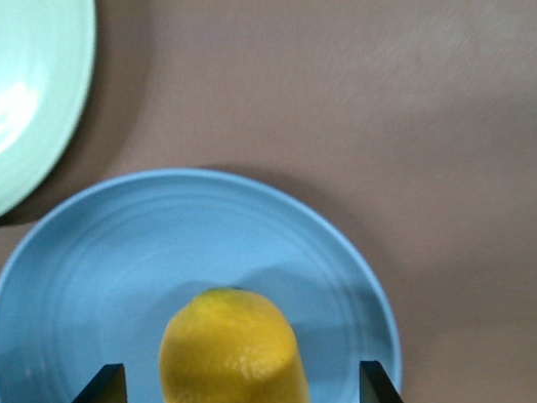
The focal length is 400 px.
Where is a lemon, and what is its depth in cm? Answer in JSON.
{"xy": [235, 378], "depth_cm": 14.2}
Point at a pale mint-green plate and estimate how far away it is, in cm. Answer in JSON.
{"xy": [1, 87], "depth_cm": 17.6}
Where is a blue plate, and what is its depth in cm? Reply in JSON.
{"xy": [94, 294], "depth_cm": 19.4}
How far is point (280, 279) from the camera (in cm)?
18.8
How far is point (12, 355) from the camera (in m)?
0.190
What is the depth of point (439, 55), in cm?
17.6
